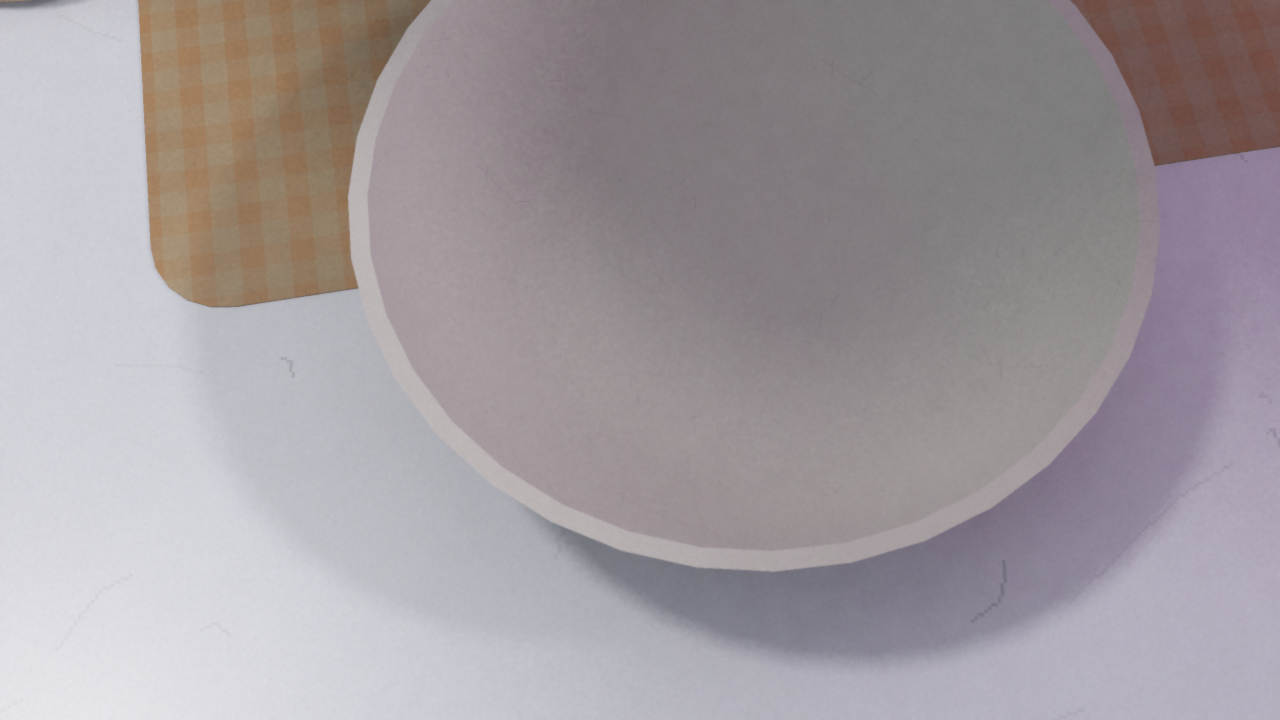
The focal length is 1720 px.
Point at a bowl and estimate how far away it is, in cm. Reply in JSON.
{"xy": [754, 259], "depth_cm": 29.2}
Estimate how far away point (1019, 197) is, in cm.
28.6
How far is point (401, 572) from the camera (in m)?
0.275
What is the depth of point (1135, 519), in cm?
27.6
